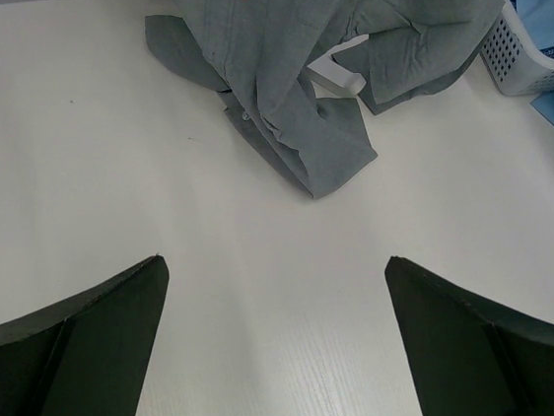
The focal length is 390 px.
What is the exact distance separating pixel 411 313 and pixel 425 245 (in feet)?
1.164

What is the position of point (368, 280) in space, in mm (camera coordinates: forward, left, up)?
(432, -104, -82)

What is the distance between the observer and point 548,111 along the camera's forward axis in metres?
0.545

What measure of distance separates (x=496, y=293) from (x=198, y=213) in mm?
359

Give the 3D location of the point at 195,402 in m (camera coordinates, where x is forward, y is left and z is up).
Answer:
(0.372, 0.080, -0.192)

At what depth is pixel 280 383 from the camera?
1.258ft

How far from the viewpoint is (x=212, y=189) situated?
0.462m

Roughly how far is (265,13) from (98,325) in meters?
0.337

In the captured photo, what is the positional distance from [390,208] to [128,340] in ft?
1.325

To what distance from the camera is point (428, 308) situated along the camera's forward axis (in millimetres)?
111

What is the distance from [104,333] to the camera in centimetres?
9.8

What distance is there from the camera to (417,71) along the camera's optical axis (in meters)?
0.381

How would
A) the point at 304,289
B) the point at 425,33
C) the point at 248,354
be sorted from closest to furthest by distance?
1. the point at 425,33
2. the point at 248,354
3. the point at 304,289

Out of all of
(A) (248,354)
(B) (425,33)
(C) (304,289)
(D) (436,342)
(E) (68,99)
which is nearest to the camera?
(D) (436,342)

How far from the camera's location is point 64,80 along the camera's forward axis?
1.670ft

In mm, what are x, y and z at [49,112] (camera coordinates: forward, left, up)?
(488, 286, 120)

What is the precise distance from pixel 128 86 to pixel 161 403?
1.275ft

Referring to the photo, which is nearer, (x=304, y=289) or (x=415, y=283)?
(x=415, y=283)

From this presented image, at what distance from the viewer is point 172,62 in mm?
512

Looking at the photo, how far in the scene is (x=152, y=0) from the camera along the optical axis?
0.574 m

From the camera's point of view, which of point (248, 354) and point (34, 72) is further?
point (34, 72)

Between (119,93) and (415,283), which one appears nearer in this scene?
(415,283)

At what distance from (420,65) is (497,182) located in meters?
0.220
